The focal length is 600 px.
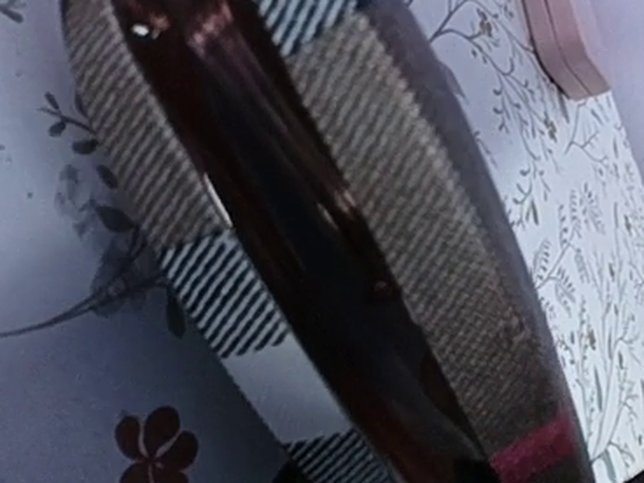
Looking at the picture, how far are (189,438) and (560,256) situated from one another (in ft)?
0.71

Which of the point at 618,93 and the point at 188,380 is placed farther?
the point at 618,93

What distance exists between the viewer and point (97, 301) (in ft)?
0.29

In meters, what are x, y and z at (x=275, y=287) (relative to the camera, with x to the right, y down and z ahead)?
(-0.005, 0.005, 0.068)

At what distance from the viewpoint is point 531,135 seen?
0.27 m

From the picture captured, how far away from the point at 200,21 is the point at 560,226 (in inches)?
9.83

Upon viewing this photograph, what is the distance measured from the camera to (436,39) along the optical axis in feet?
0.70

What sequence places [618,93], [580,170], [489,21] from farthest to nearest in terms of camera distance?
[618,93], [580,170], [489,21]

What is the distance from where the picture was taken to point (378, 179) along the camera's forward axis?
6.1 cm

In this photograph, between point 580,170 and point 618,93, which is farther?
point 618,93

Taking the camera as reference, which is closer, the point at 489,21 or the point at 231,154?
the point at 231,154

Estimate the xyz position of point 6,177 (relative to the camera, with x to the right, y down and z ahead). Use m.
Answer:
(-0.048, -0.009, 0.082)

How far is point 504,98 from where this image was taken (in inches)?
10.13

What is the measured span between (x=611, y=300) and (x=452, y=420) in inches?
11.33

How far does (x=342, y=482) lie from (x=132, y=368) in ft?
0.12

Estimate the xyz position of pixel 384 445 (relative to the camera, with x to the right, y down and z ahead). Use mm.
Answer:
(8, 28, 77)

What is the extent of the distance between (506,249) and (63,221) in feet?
0.21

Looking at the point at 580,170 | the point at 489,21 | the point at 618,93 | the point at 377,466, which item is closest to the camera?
the point at 377,466

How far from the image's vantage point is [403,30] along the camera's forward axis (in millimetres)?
58

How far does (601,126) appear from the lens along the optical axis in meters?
0.42

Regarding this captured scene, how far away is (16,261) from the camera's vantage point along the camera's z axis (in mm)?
81

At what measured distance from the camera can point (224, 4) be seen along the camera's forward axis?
0.07 metres

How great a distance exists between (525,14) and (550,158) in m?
0.10
